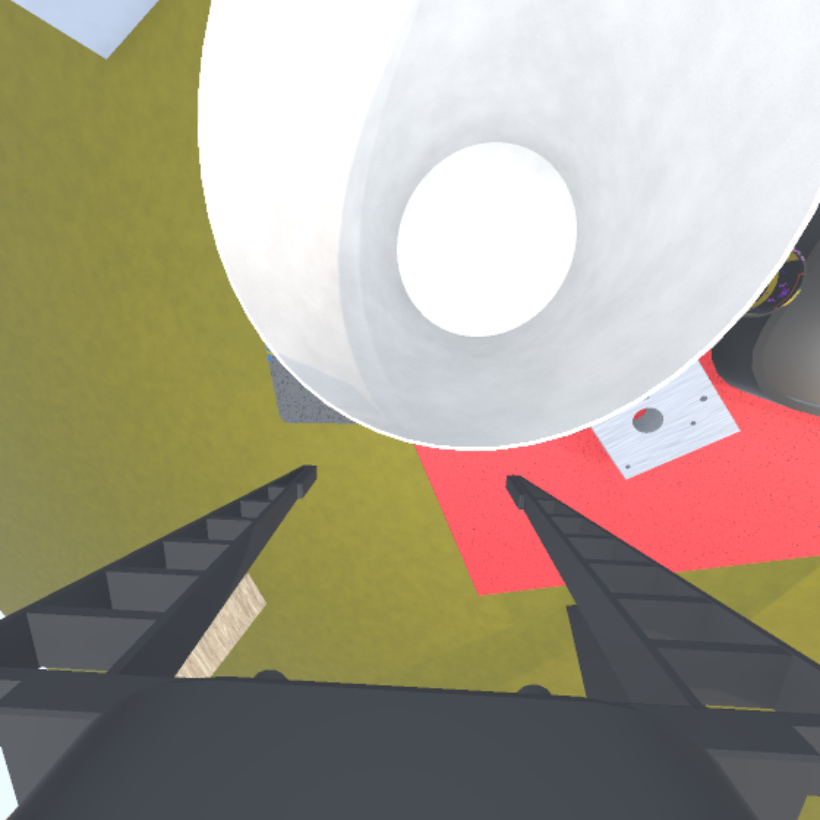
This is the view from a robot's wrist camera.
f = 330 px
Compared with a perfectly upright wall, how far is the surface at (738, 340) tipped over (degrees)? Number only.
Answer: 0
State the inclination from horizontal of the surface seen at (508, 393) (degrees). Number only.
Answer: 82
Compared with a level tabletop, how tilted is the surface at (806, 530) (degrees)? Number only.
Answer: 0
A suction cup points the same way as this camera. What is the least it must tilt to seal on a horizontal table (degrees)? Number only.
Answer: 23
